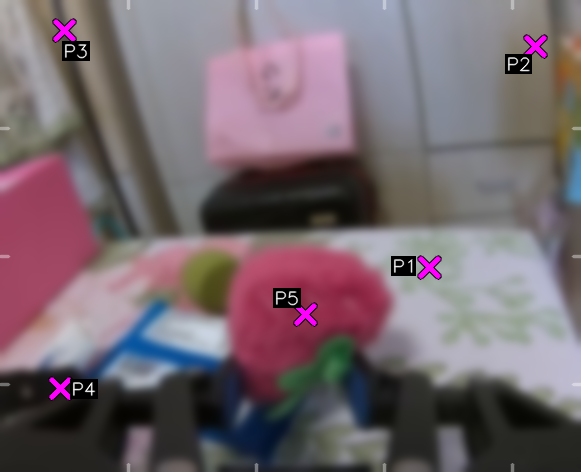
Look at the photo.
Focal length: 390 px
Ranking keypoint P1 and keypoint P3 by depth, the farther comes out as keypoint P3.
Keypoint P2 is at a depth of 706 mm.
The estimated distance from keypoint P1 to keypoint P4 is 222 mm.
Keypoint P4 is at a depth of 145 mm.
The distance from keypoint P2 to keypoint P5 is 928 mm.
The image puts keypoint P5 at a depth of 115 mm.
